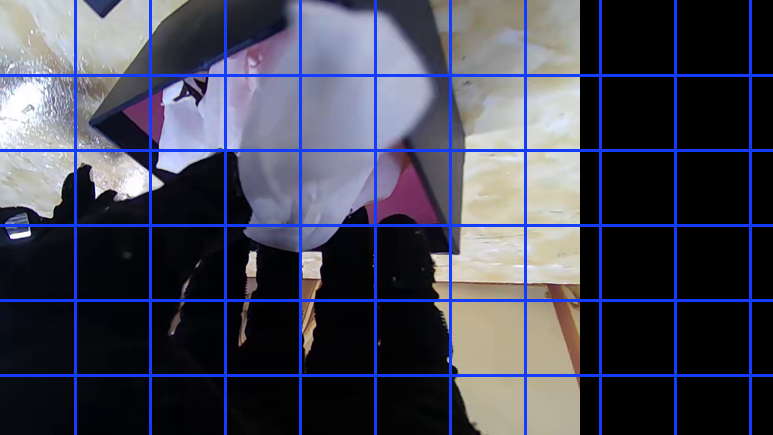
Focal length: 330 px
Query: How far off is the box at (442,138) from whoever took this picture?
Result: 0.143 meters.
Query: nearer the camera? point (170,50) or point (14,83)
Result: Point (170,50).
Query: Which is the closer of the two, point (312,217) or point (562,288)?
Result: Point (312,217).
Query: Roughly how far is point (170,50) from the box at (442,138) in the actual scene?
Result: 0.115 meters.
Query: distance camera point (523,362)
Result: 0.323 meters.
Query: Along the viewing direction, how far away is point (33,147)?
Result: 0.351 meters.
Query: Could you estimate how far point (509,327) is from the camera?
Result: 0.344 meters.
